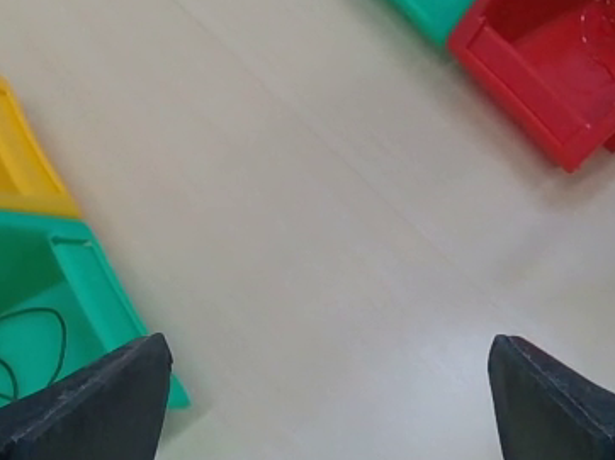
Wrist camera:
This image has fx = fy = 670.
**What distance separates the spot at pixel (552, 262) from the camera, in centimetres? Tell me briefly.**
Measured from the camera, the spot at pixel (552, 262) is 38.5 cm away.

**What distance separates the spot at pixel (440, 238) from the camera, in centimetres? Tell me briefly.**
Measured from the camera, the spot at pixel (440, 238) is 39.4 cm away.

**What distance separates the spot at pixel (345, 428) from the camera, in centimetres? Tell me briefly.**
Measured from the camera, the spot at pixel (345, 428) is 34.0 cm away.

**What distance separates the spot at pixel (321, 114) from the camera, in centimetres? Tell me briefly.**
Measured from the camera, the spot at pixel (321, 114) is 44.1 cm away.

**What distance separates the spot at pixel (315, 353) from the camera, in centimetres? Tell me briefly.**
Measured from the camera, the spot at pixel (315, 353) is 36.1 cm away.

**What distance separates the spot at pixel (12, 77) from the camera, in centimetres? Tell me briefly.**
Measured from the camera, the spot at pixel (12, 77) is 46.0 cm away.

